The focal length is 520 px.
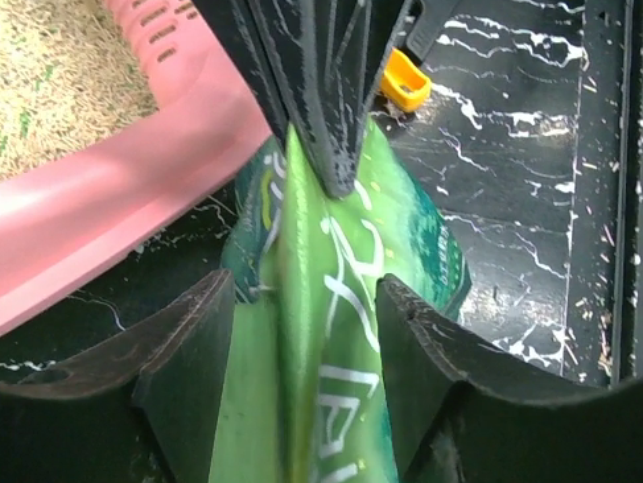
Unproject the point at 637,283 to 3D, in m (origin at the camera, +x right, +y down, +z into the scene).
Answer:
(0.209, 0.027, 0.344)

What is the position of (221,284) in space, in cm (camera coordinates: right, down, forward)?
(-2.6, 1.1, 13.1)

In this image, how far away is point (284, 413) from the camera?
0.140m

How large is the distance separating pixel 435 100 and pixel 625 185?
0.148 meters

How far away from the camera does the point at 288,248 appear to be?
0.141m

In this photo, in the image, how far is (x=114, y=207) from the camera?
23.8 cm

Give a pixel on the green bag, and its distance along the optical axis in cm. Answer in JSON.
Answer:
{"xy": [314, 453], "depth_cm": 14.3}

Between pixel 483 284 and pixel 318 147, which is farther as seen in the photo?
pixel 483 284

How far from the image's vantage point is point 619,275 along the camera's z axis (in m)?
0.356

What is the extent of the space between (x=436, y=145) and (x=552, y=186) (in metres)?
0.084

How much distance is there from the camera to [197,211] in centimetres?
33.7

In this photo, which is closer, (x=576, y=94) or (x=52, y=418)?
(x=52, y=418)

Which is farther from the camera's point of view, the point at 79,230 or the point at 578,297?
the point at 578,297

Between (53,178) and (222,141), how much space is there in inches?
3.12

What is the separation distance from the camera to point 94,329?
1.051 feet

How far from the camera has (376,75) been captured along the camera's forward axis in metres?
0.159

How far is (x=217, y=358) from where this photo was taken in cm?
12.5

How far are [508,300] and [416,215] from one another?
17.4 cm
